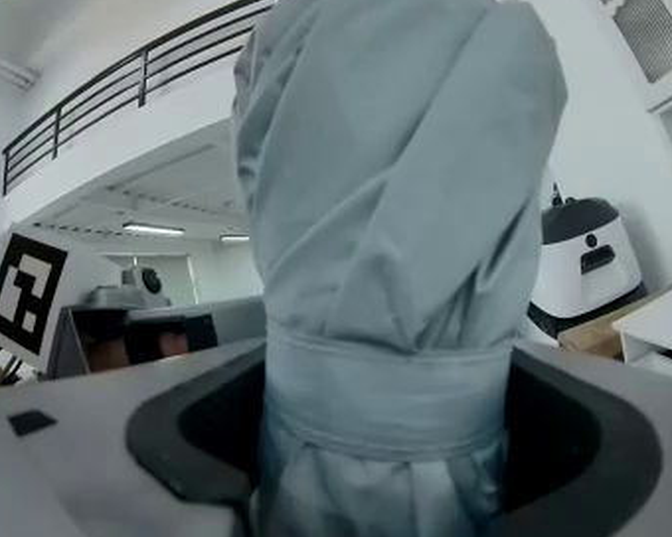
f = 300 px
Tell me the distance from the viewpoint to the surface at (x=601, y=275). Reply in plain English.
The camera is 872 mm from the surface at (x=601, y=275).
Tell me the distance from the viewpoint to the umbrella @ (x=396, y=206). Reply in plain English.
The camera is 65 mm from the umbrella @ (x=396, y=206).
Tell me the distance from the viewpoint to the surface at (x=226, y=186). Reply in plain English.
The camera is 3970 mm from the surface at (x=226, y=186).
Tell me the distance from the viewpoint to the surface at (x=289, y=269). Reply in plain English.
The camera is 76 mm from the surface at (x=289, y=269).
